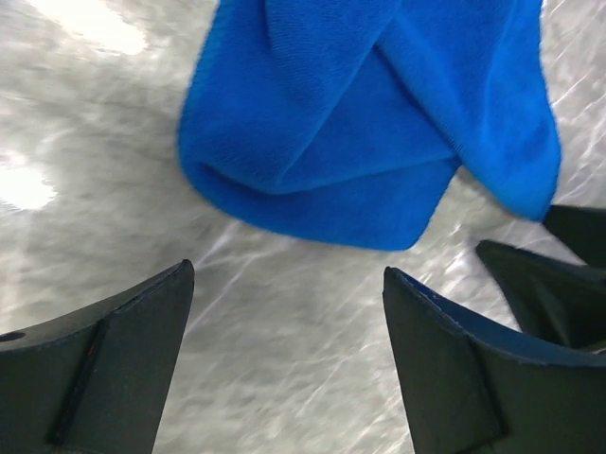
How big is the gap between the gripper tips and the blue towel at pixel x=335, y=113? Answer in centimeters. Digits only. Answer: 8.2
